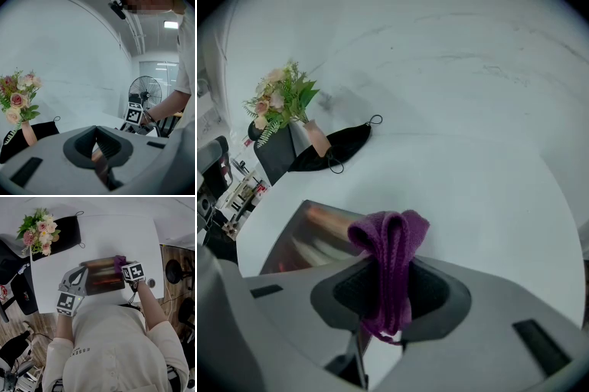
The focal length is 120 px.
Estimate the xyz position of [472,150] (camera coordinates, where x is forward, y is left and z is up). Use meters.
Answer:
(0.233, -0.189, 0.110)

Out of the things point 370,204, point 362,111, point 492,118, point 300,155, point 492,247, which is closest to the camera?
point 492,247

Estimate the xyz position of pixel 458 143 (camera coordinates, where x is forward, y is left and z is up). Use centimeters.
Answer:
(26.1, -17.0, 13.7)

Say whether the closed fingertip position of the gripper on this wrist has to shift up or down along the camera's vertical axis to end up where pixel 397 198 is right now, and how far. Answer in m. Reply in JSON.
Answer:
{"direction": "up", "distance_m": 0.049}

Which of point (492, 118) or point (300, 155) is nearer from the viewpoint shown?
point (492, 118)

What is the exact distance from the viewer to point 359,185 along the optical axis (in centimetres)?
22.4

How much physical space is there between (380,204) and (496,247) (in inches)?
6.83

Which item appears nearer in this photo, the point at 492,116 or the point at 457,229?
the point at 457,229

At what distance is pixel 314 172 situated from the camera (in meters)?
0.32

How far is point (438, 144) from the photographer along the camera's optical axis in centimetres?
26.9

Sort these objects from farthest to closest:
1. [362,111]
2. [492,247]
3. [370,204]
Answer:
1. [362,111]
2. [370,204]
3. [492,247]

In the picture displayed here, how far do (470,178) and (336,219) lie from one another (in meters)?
0.24

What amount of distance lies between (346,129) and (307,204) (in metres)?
0.33

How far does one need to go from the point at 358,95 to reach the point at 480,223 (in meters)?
0.46

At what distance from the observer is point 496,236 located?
0.11 meters

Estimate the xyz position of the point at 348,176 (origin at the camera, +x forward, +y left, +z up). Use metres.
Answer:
(0.255, 0.103, 0.045)

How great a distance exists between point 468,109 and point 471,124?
0.04 m

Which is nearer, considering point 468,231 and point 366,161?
point 468,231

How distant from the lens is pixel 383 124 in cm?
35.2

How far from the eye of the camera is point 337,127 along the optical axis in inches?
16.57

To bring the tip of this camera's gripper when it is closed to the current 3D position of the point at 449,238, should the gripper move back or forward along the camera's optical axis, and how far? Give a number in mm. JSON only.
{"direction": "forward", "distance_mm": 21}

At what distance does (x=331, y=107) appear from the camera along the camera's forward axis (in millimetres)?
352

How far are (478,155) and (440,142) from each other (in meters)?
0.10

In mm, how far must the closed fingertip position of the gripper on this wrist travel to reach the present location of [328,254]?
93

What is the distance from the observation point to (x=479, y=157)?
0.21 meters

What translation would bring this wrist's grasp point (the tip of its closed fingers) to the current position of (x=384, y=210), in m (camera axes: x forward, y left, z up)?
(0.066, 0.008, 0.032)

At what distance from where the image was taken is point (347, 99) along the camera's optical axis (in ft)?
1.03
